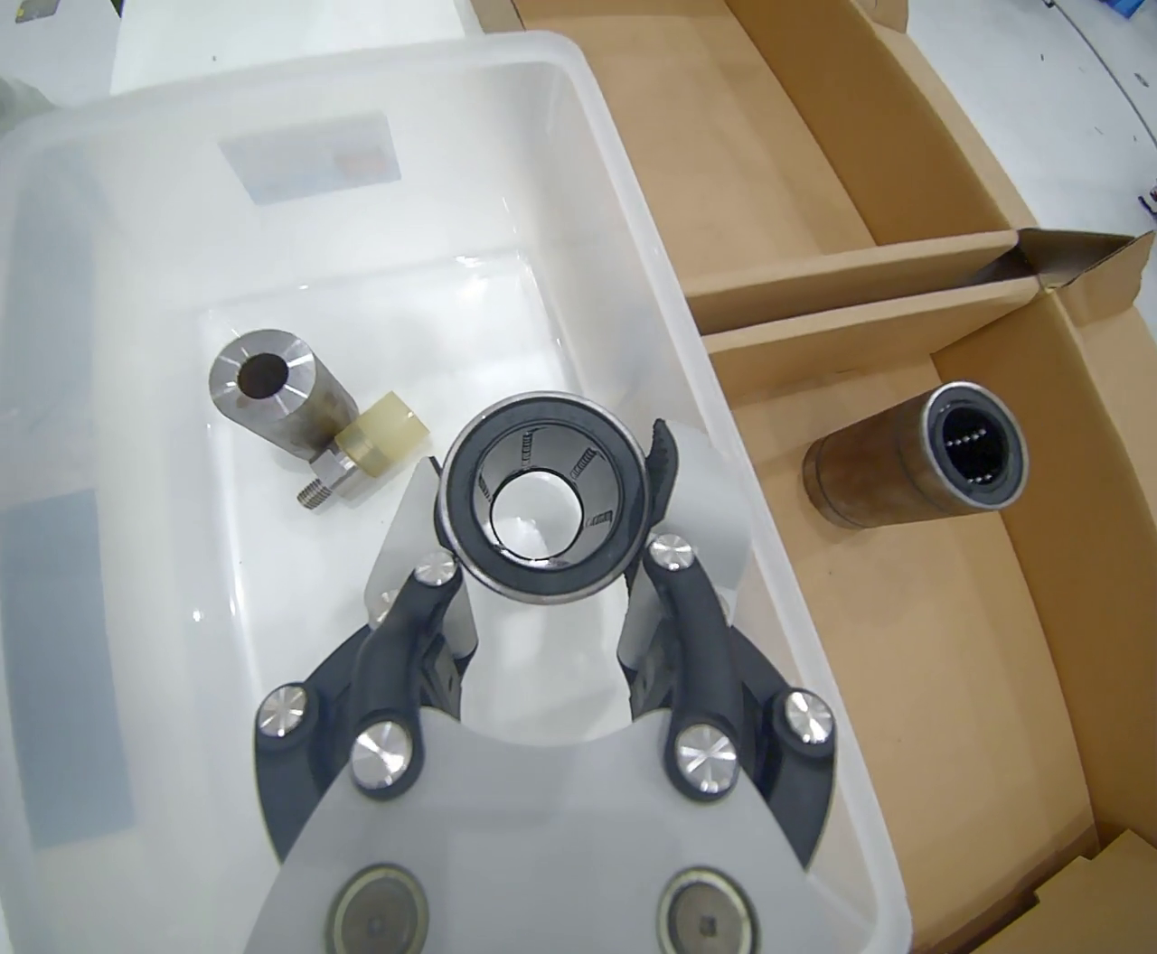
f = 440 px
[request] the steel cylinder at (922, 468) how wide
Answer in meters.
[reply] 0.048 m
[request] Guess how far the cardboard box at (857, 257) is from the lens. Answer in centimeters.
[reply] 18.2 cm
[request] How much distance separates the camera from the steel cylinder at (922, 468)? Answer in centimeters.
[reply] 15.5 cm
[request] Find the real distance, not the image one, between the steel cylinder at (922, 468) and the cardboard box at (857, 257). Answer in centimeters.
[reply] 9.6 cm
